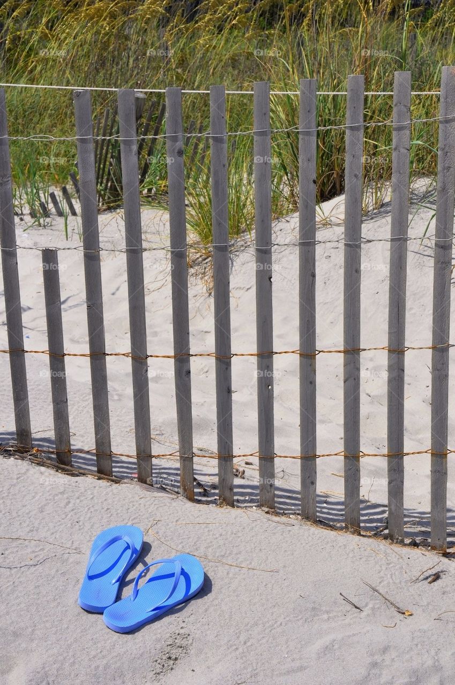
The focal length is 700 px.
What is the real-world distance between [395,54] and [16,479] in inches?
166

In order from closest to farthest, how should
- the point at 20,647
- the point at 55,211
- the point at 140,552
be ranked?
the point at 20,647, the point at 140,552, the point at 55,211

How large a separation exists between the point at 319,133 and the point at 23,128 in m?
3.31

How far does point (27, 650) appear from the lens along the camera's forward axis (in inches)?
75.5

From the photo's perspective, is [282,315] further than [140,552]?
Yes

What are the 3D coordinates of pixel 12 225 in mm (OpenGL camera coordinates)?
(-814, 443, -2637)

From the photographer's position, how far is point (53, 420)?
3018mm

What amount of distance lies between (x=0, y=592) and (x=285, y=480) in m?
1.32

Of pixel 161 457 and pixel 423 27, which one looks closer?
pixel 161 457

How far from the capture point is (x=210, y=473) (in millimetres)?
3023

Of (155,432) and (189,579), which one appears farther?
(155,432)

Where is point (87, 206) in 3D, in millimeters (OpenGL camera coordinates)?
(-500, 485, -2482)

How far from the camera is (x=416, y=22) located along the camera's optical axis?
8.27 m

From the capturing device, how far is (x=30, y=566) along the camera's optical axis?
86.8 inches

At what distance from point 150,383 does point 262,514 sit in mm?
1396

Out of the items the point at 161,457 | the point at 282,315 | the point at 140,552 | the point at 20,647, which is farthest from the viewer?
the point at 282,315

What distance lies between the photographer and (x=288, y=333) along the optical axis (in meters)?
4.18

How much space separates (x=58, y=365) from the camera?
268 centimetres

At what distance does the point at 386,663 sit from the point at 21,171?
5369 millimetres

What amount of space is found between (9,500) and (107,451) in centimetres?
41

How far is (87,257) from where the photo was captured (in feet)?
8.26

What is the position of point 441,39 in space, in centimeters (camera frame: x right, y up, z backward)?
(191, 270, -621)

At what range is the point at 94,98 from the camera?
270 inches
